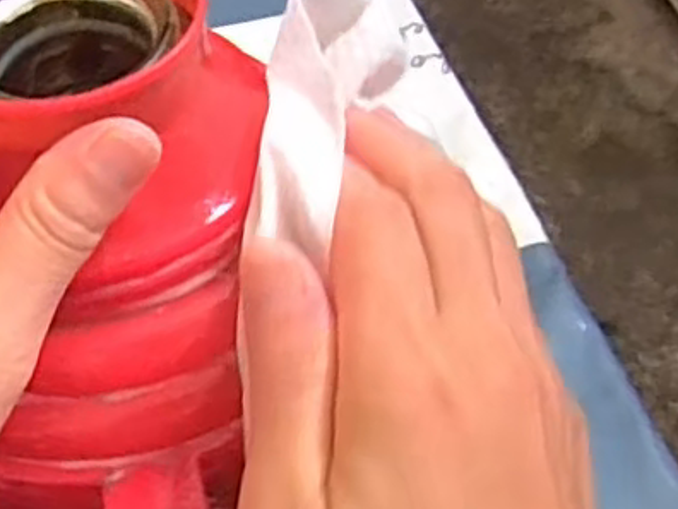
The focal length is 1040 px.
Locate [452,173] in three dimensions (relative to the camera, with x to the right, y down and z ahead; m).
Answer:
(0.026, -0.019, 0.244)

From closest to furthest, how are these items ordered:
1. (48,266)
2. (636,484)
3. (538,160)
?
(48,266) < (636,484) < (538,160)

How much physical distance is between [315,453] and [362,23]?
11.0 cm

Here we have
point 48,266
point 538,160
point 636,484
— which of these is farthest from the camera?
point 538,160

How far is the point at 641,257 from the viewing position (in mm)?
1391

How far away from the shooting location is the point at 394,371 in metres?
0.209

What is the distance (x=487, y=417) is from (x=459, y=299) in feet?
0.086

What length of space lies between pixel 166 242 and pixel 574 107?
4.482 feet

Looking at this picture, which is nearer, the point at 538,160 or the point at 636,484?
the point at 636,484

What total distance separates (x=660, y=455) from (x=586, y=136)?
3.231 feet

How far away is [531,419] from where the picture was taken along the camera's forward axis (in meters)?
0.222

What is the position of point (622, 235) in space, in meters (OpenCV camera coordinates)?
(0.373, -0.027, 1.416)

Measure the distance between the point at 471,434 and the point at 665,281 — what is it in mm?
1215

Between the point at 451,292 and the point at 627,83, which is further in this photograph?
the point at 627,83

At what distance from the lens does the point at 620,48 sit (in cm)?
158.3

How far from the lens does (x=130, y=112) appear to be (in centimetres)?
22.1

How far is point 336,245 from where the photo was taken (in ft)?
0.753

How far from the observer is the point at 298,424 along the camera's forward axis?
0.710 feet

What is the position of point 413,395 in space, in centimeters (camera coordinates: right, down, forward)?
(1.4, 2.7, 20.7)

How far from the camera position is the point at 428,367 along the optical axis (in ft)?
0.689

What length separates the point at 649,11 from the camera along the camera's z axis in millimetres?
1617

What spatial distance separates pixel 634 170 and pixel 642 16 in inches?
11.94

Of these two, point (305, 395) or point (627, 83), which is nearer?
point (305, 395)
